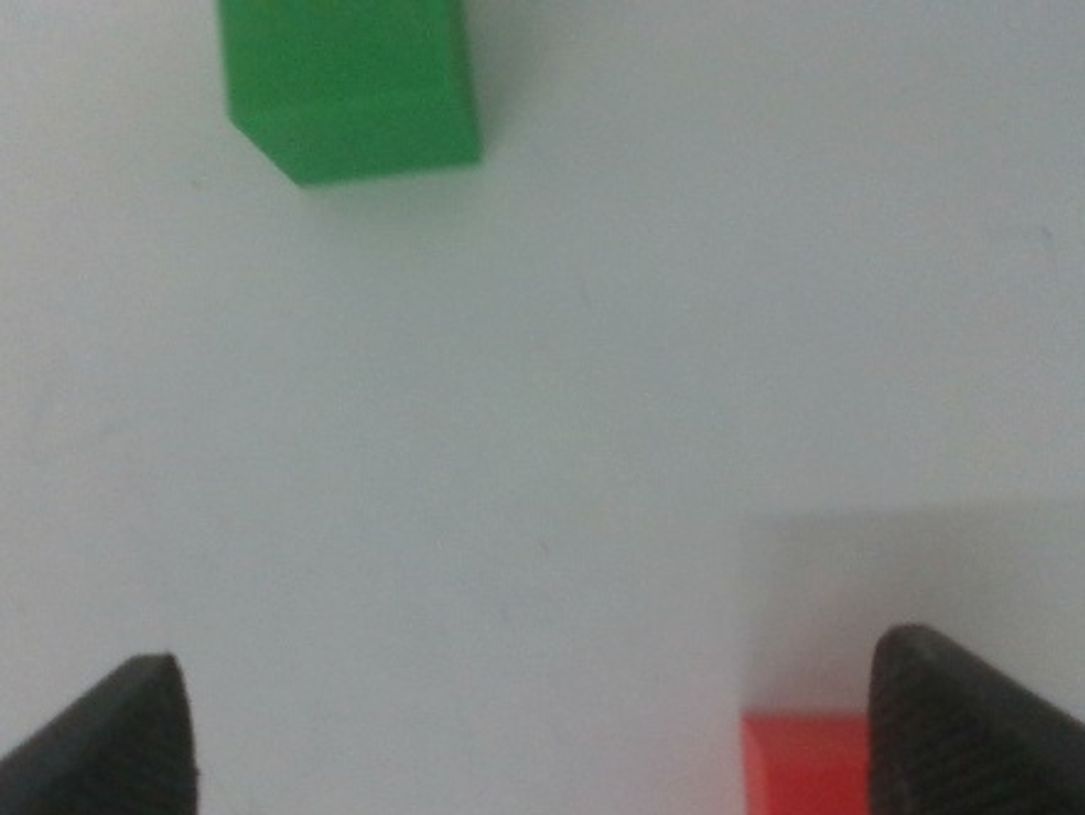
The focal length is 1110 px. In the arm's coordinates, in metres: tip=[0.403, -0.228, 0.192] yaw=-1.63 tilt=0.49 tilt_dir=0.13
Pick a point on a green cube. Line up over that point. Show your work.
Green cube: at (349, 74)
Spot straight below the gripper: (606, 620)
Offset right in the image ≈ -0.050 m
Offset up in the image ≈ 0.126 m
Image right, in the arm's axes = (cos(yaw), sin(yaw)) = (cos(-1.63), sin(-1.63)) = (-0.059, -0.998)
Image up, in the arm's axes = (-sin(yaw), cos(yaw)) = (0.998, -0.059)
Move = offset right × image right + offset up × image up = -0.050 × (-0.059, -0.998) + 0.126 × (0.998, -0.059) = (0.129, 0.042) m
New position = tip + move = (0.403, -0.228) + (0.129, 0.042) = (0.532, -0.186) m
Distance to move = √(0.129² + 0.042²) = 0.136 m
Lined up already (within 0.02 m)? 0.136 ≥ 0.02, so no
